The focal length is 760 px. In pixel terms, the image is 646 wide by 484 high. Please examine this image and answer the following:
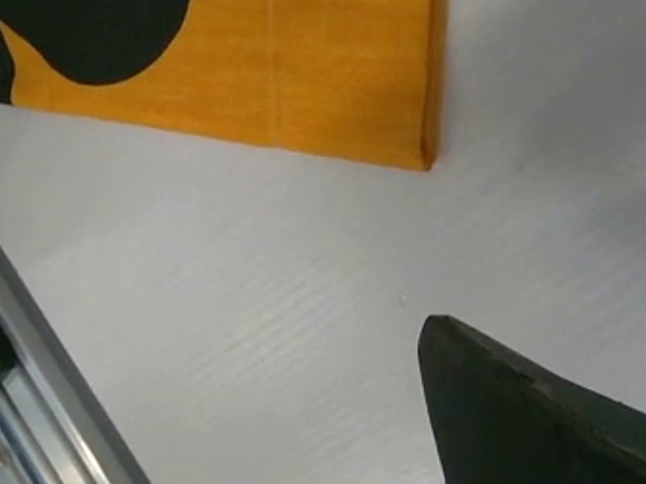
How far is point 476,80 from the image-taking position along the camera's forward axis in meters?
0.173

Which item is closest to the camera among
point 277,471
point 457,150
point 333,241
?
point 457,150

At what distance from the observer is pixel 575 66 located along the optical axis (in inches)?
6.31

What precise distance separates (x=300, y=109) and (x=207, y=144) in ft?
0.126

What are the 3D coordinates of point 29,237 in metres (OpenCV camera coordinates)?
(-0.123, -0.002, 0.305)

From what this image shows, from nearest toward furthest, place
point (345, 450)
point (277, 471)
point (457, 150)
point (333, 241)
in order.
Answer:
point (457, 150), point (333, 241), point (345, 450), point (277, 471)

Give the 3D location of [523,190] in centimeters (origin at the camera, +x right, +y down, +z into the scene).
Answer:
(4.4, -1.1, 17.6)

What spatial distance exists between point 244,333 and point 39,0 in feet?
0.435

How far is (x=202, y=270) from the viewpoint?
0.248 meters

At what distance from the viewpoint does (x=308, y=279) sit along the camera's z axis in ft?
0.731

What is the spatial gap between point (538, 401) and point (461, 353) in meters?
0.029

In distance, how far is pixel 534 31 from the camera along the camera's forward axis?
162 millimetres

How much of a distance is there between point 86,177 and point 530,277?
162 millimetres

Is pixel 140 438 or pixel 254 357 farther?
pixel 140 438

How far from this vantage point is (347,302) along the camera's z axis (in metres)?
0.217

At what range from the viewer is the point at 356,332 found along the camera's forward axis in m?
0.218

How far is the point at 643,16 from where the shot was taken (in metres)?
0.150

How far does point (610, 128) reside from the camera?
16.1 cm

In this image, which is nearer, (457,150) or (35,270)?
(457,150)

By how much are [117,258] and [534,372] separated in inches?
7.47

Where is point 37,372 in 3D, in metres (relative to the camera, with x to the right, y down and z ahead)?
(-0.134, 0.062, 0.342)

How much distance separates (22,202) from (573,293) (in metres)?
0.218

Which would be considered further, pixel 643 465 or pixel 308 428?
pixel 308 428
